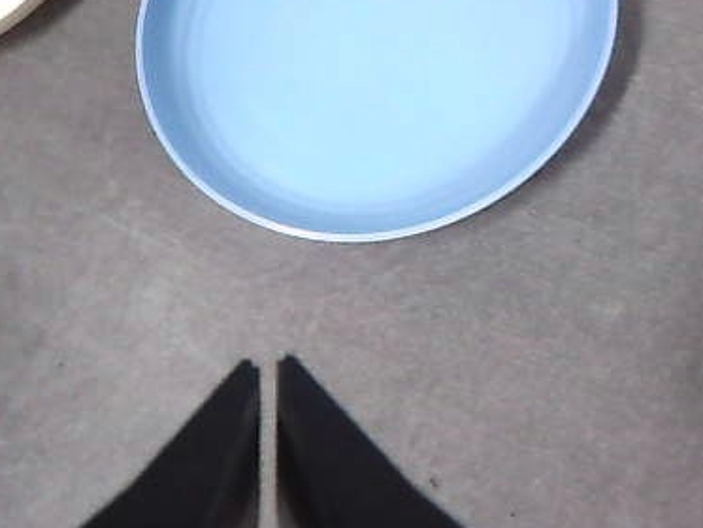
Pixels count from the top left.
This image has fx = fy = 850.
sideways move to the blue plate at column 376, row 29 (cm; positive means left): -5
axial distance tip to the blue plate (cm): 27
